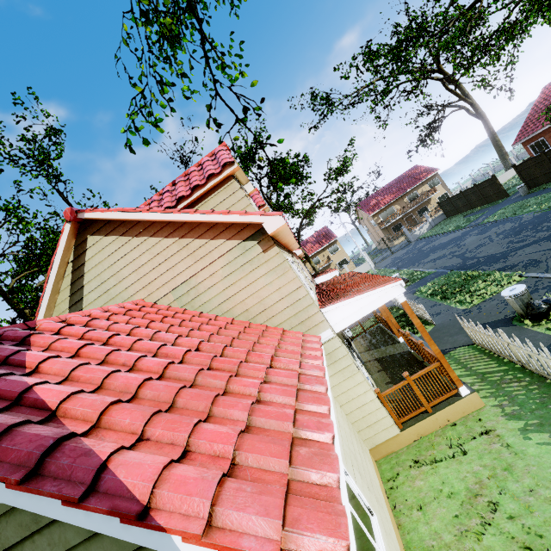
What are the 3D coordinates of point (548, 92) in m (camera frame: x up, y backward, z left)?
(18.05, -27.19, -26.98)

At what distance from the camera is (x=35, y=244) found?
16812 mm

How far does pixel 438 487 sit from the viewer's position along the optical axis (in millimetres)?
5297

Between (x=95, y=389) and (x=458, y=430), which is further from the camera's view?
(x=458, y=430)

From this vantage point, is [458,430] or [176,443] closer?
[176,443]

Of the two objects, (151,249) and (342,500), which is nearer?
(342,500)

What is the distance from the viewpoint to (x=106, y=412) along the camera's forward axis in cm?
255

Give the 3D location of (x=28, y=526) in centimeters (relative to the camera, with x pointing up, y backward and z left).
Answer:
(-198, -217, 195)

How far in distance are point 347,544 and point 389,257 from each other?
39429 millimetres

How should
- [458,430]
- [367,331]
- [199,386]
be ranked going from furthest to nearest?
[367,331]
[458,430]
[199,386]

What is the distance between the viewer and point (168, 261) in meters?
7.21

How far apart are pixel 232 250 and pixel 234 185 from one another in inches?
72.1

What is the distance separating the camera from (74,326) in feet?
14.9

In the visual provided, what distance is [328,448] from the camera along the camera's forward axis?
2.69 meters

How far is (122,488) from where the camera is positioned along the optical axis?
185cm

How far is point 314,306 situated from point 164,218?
14.3 ft

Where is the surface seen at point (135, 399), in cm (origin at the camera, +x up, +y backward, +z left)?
(-134, -296, 150)

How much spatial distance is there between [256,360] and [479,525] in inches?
173

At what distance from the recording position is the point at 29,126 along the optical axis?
2089 cm

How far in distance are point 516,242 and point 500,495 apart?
49.4 ft

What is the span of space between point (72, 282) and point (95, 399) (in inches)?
249

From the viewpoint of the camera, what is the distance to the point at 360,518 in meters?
3.84

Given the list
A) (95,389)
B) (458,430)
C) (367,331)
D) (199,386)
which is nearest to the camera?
(95,389)
